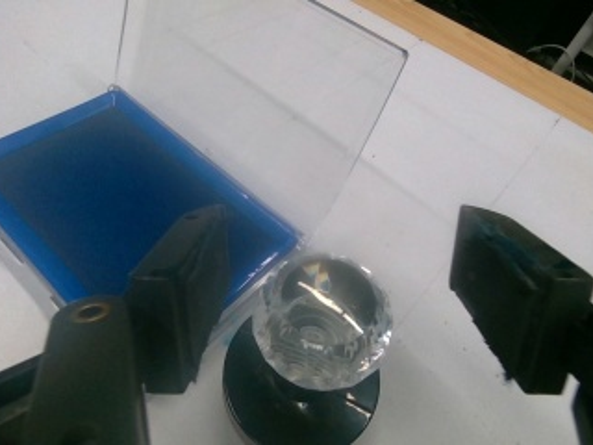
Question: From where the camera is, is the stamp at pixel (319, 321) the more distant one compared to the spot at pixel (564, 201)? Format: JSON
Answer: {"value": false}

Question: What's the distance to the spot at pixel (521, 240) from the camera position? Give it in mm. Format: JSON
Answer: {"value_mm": 80}

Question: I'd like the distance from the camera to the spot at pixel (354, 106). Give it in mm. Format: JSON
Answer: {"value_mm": 150}

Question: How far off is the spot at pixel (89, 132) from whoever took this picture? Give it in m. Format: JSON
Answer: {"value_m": 0.20}

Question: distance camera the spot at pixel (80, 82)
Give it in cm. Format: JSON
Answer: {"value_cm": 24}

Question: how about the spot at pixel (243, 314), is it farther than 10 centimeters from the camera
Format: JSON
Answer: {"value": true}

